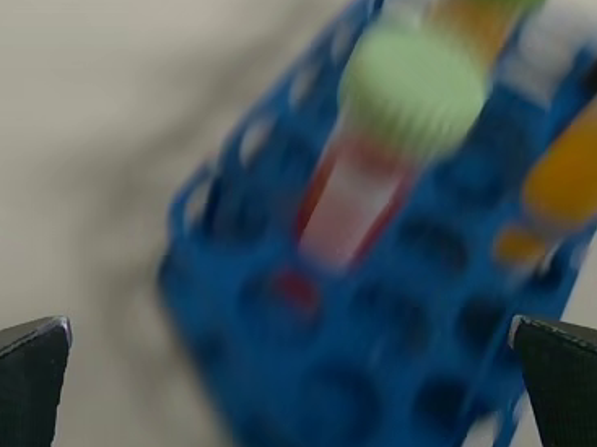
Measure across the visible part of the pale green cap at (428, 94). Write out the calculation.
True size: about 3.5 cm
Opposite edges: (351, 56), (476, 118)
Size in pixels = sqrt((476 - 351)^2 + (118 - 56)^2) = 140 px
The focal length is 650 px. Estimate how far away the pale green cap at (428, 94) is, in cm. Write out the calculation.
Depth = focal length * true size / size in pixels = 650 * 3.5 / 140 = 16.2 cm
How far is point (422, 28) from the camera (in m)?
0.171
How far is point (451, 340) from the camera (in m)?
0.208
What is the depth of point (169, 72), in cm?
29.7
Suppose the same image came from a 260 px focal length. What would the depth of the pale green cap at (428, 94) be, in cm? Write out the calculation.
Depth = focal length * true size / size in pixels = 260 * 3.5 / 140 = 6.5 cm
